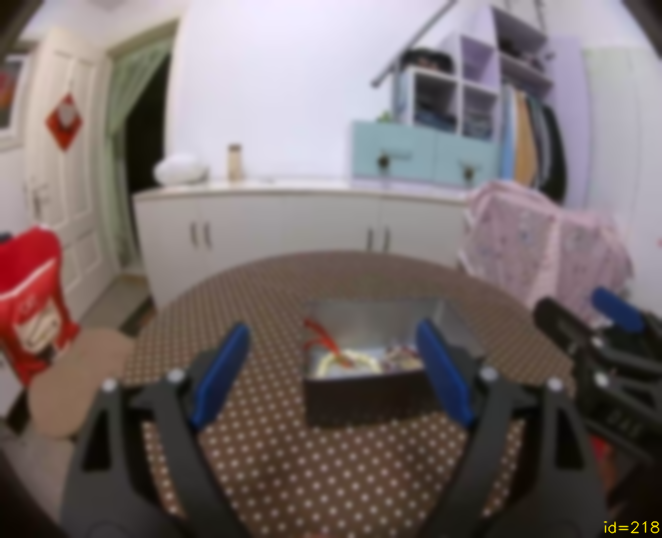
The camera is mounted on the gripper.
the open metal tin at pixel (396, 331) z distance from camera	25.2 cm
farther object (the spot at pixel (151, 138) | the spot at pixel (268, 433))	the spot at pixel (151, 138)
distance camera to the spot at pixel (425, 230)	101.8 cm
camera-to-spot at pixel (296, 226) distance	99.9 cm
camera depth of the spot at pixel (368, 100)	120.6 cm
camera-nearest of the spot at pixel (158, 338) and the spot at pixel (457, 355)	the spot at pixel (457, 355)
